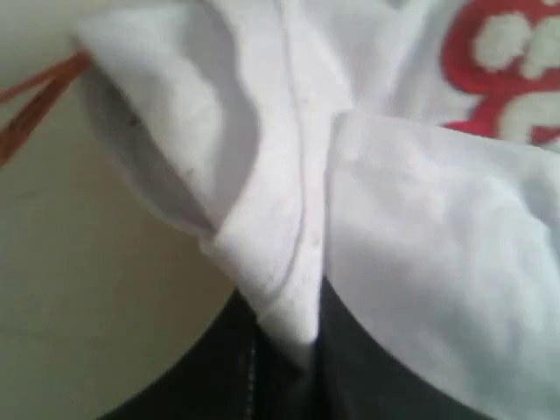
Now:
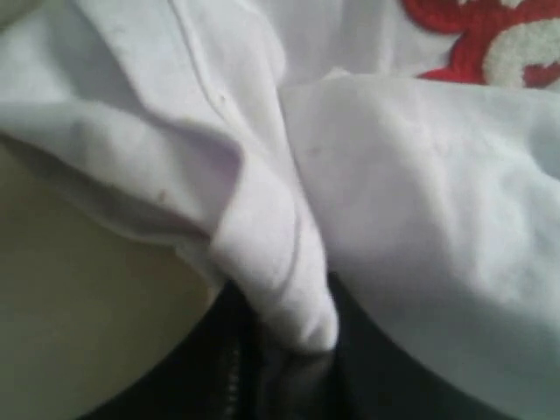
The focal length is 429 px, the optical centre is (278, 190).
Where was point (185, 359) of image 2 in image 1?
on the gripper
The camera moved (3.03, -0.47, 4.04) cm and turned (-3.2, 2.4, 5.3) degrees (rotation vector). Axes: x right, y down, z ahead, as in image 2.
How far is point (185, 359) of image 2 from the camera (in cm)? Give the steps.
Match in image 1: it moves with the camera, so can't triangulate
Depth ~ 7.6 cm
